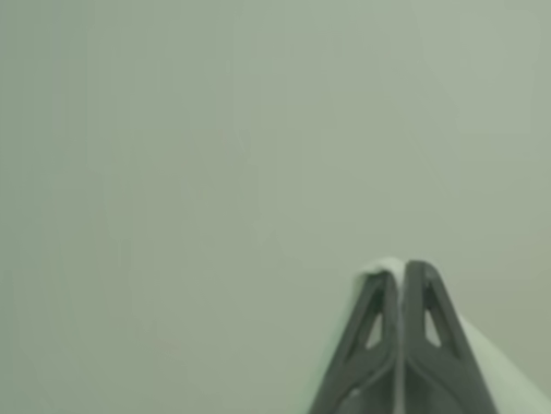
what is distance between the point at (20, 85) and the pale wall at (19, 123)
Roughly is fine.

approx. 28 mm

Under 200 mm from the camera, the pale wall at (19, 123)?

nope

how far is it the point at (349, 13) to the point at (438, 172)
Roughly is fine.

approx. 162 mm

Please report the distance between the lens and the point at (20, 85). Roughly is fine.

approx. 433 mm

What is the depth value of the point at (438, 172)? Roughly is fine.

approx. 489 mm

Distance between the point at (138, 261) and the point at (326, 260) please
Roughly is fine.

approx. 153 mm

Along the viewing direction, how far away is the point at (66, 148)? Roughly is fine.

approx. 436 mm

